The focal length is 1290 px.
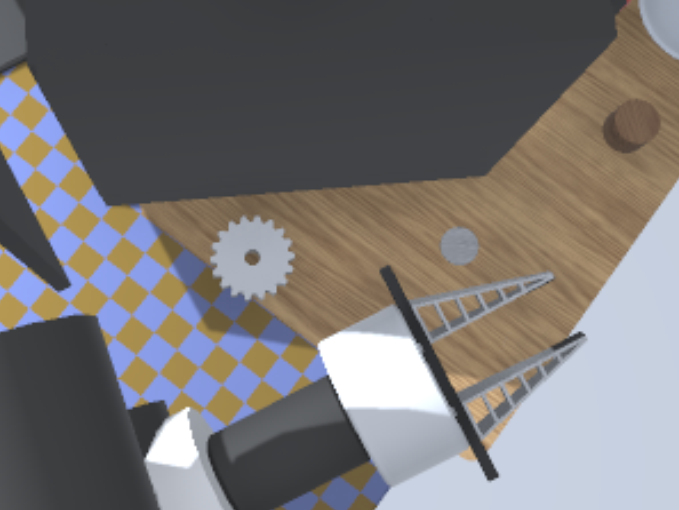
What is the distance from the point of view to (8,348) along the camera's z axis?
1.479 ft

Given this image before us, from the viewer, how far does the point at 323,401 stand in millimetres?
625

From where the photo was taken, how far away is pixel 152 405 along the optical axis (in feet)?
2.08

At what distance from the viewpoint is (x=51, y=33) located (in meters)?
0.50

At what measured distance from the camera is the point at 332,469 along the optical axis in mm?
628

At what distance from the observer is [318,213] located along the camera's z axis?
2.571 ft
